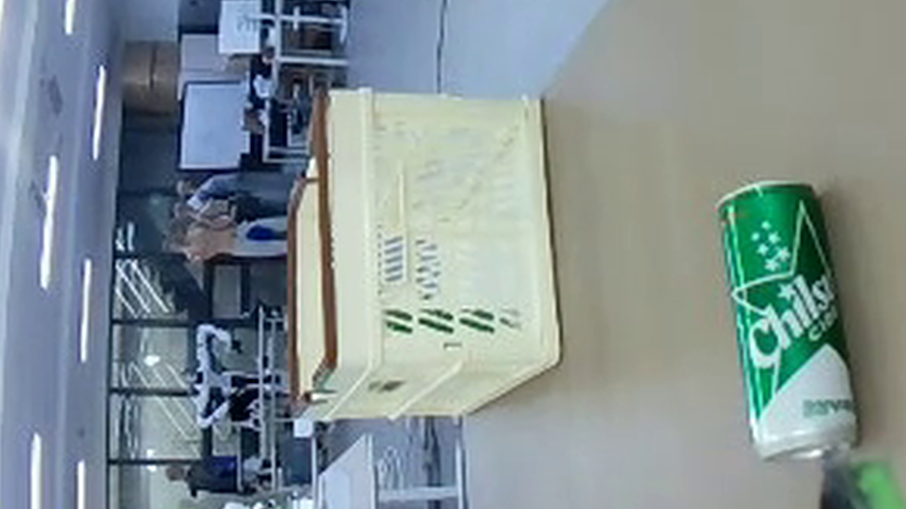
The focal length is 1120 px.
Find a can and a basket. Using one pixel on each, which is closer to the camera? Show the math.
Can: at (770, 223), depth: about 54.3 cm
Basket: at (423, 298), depth: about 94.4 cm
Comparison: 54.3 < 94.4
Answer: can
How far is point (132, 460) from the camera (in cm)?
499.8
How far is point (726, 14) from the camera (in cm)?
67.9
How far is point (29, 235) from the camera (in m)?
4.830
